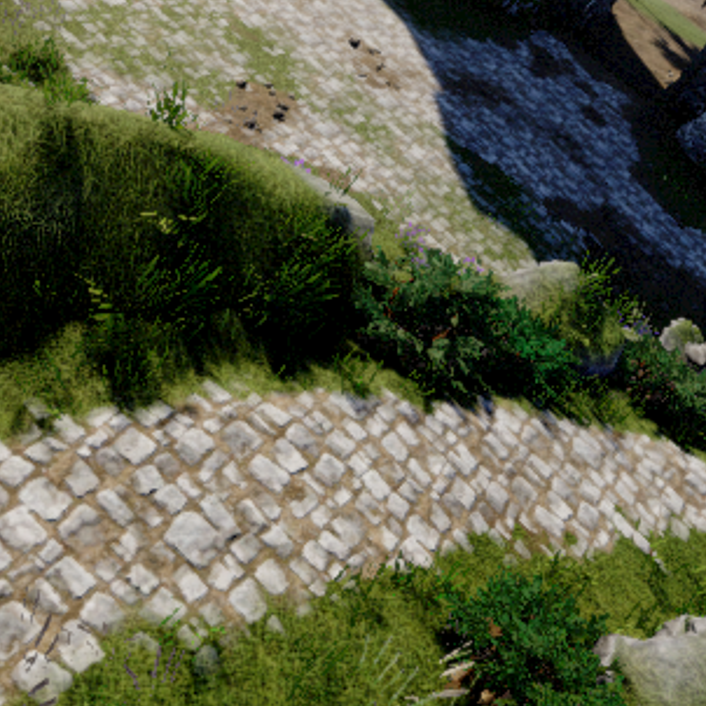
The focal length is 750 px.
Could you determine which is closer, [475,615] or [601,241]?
[475,615]

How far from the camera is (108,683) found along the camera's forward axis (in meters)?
5.81

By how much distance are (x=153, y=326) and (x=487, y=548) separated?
4534mm

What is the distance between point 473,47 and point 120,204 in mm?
19779

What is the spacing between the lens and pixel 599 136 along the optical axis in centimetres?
2474

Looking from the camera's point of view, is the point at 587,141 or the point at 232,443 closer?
the point at 232,443

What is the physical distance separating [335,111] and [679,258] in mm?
10773

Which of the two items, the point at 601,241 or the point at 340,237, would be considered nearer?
the point at 340,237

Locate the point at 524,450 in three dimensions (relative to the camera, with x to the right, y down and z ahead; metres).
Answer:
(2.31, 1.31, 10.19)

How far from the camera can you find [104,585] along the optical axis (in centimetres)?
628

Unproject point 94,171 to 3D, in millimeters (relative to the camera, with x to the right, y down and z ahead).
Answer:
(-2829, -1978, 8099)

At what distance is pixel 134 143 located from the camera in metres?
8.51

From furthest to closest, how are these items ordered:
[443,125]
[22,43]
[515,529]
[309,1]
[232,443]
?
[309,1] > [443,125] > [22,43] > [515,529] > [232,443]

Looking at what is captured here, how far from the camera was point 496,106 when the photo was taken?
73.6 ft

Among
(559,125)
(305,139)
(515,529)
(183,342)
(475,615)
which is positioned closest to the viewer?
(475,615)

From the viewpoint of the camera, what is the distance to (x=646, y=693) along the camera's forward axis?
7.24 meters

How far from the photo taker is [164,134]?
876cm

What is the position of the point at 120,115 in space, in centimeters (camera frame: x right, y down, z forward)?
(-275, -280, 876)

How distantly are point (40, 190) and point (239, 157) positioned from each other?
9.39 ft

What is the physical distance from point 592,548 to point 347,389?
148 inches

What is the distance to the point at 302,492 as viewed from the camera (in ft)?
25.2

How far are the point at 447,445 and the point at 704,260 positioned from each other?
1615 cm

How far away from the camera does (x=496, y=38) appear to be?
26.3 meters
